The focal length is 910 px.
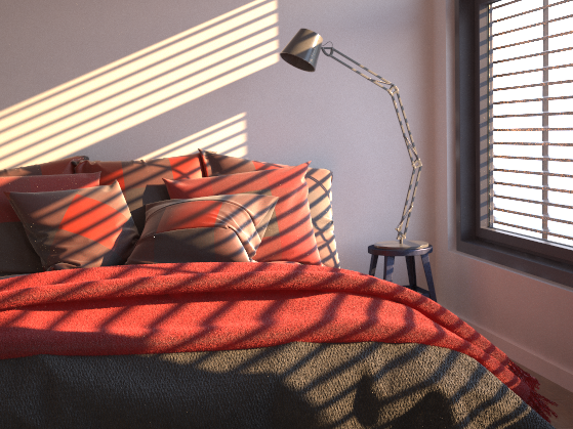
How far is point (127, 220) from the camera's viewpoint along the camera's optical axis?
4.30 meters

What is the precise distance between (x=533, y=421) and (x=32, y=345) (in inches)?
61.7

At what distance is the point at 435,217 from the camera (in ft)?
17.4

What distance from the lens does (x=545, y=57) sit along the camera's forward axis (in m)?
4.33

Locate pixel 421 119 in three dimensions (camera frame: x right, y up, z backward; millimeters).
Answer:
(755, 535, -5239)

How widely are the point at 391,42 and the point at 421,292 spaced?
1400 millimetres

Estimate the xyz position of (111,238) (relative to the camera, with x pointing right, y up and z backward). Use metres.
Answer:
(-0.80, -0.11, -4.11)

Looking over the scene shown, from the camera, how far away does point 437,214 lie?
5272 mm

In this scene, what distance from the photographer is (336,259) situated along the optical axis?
469 cm

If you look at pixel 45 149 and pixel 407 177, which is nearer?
pixel 45 149

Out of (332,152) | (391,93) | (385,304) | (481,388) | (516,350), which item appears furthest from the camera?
(332,152)

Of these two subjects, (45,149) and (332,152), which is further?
(332,152)

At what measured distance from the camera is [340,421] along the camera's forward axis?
9.20 ft

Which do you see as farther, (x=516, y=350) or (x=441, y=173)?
(x=441, y=173)

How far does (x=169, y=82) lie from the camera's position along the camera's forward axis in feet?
16.2

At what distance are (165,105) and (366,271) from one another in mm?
1480

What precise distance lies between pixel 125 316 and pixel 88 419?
418mm

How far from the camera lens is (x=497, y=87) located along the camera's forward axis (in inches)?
191

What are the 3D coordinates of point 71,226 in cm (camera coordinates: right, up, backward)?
(-98, -6, -406)

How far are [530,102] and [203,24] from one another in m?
1.74

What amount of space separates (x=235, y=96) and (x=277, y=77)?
0.26m

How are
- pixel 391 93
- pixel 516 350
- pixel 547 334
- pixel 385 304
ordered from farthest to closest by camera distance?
pixel 391 93 → pixel 516 350 → pixel 547 334 → pixel 385 304

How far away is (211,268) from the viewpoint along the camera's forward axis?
11.1 ft
